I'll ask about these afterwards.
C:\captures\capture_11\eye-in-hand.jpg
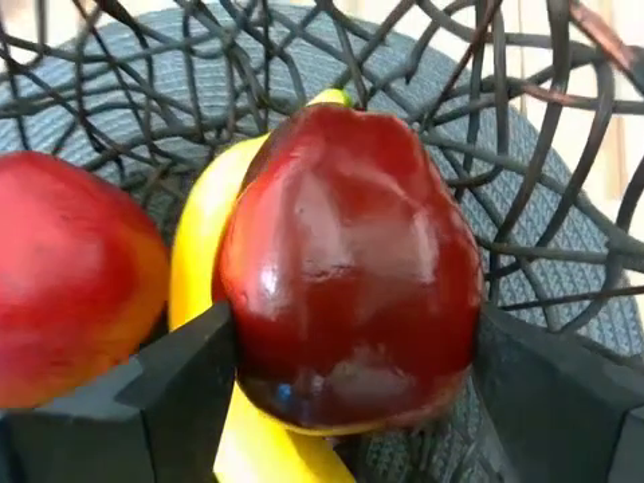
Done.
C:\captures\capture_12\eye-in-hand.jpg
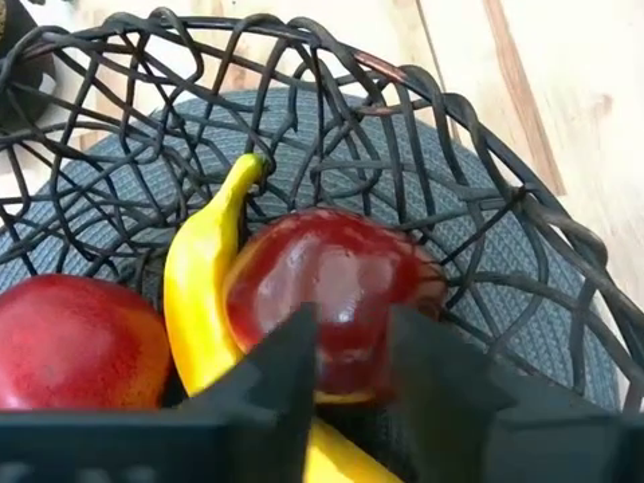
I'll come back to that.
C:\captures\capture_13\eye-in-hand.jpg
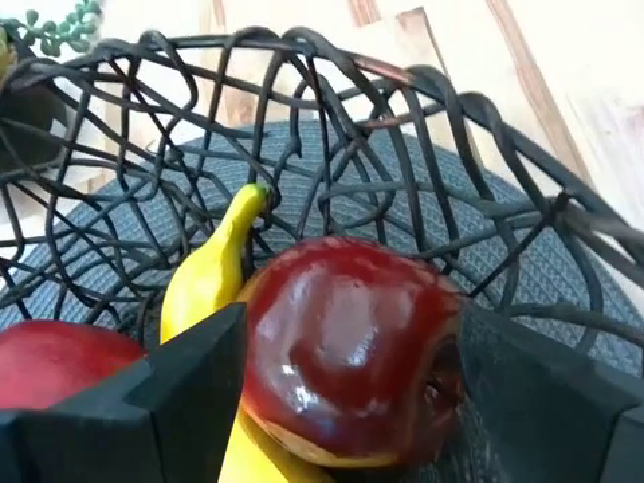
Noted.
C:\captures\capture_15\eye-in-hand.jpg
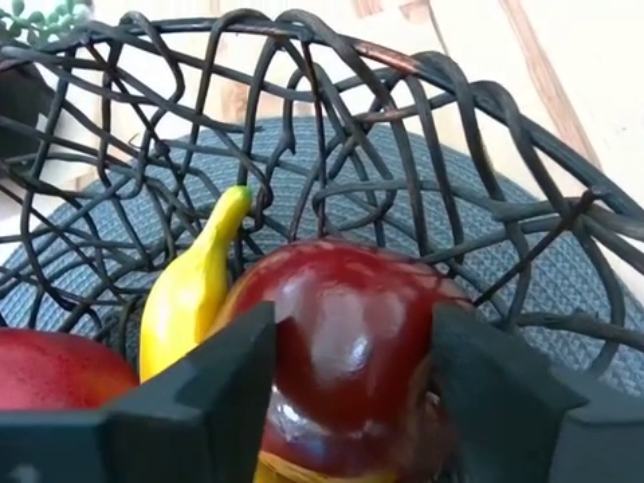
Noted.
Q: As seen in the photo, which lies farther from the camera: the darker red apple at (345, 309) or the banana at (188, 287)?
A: the banana
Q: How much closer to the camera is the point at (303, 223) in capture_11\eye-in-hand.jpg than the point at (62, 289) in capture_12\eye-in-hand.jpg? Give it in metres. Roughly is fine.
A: 0.07 meters
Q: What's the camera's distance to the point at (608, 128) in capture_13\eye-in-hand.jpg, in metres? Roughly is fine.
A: 0.21 meters
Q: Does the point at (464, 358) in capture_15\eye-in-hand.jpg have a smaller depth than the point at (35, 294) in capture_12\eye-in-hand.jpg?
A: yes
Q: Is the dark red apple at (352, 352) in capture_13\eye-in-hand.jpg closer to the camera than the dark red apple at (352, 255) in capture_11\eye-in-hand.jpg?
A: no
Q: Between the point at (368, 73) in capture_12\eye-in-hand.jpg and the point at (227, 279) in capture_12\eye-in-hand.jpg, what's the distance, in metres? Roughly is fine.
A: 0.09 meters
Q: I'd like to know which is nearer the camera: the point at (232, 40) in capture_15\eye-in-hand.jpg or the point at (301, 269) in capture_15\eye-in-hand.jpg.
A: the point at (301, 269) in capture_15\eye-in-hand.jpg
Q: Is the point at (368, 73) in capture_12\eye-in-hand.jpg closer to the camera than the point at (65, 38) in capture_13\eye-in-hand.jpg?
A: yes
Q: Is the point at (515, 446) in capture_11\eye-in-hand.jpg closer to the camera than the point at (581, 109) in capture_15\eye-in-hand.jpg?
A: yes
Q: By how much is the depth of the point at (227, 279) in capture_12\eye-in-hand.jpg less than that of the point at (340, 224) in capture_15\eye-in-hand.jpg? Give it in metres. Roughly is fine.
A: 0.05 meters
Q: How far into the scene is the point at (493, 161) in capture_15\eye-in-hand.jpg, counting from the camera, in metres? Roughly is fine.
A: 0.20 meters
